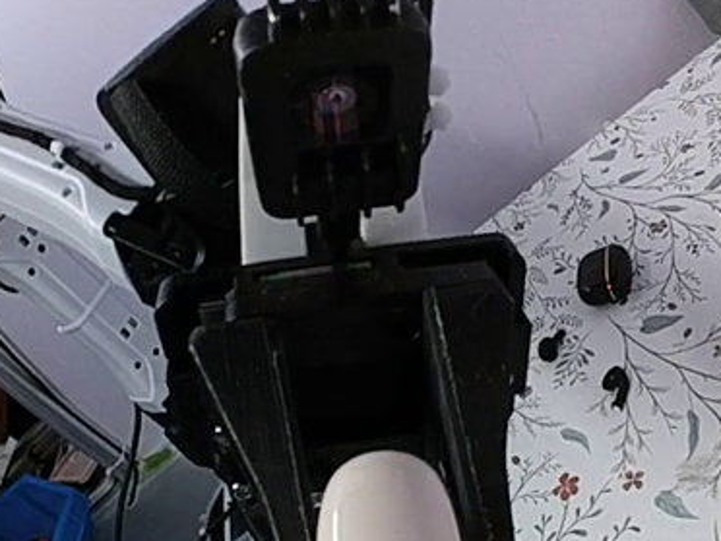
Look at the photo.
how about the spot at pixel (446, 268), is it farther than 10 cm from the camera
Yes
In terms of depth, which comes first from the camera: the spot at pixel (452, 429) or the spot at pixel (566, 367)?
The spot at pixel (452, 429) sits closer.
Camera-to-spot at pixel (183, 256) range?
Roughly 28 cm from the viewpoint.
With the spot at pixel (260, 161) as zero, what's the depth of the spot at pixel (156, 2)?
It's 48 cm farther away.
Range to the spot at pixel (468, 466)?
13 cm from the camera.
